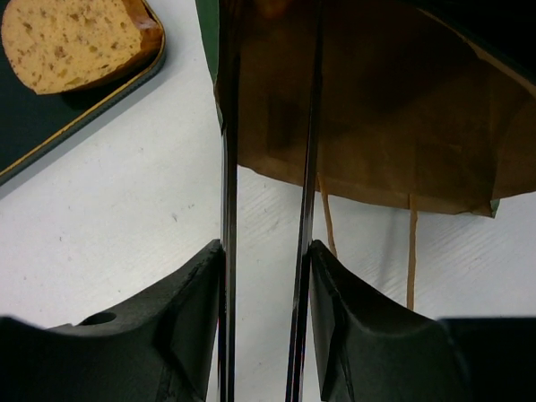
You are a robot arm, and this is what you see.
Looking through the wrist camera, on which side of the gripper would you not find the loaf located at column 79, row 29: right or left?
Right

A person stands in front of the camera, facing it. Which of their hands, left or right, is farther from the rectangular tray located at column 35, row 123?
Left

